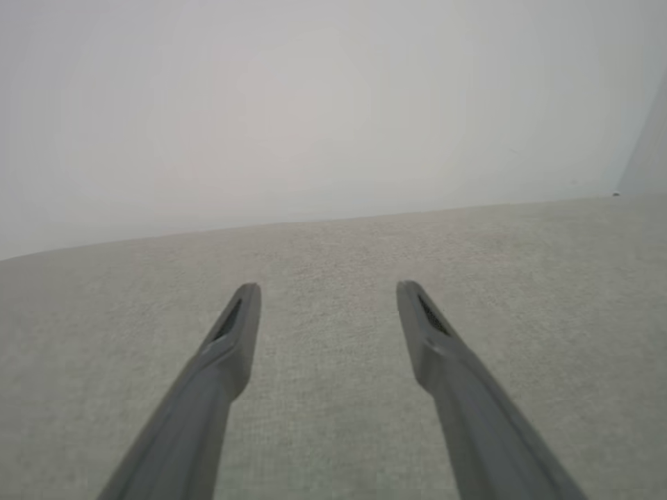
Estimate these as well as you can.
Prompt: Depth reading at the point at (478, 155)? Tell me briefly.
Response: The range from the camera to the point at (478, 155) is 22.1 inches.

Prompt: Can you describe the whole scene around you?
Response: I'm facing a plain, pale wall that rises behind a flat, greyish, fine-textured surface. My two dark gripper fingers reach in from the bottom of the view with a gap between them. There is no obvious object to pick up.

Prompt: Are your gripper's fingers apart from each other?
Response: Yes, there is an open gap between them.

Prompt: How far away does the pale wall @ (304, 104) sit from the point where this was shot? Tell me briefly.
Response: Looking through the camera, the pale wall @ (304, 104) is about 18.2 inches away.

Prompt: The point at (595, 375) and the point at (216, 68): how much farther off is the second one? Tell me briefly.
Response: Depth-wise, the point at (216, 68) exceeds the point at (595, 375) by 8.6 inches.

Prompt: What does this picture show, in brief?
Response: It shows two grey gripper fingers over a bare, speckled grey surface that meets a pale wall.

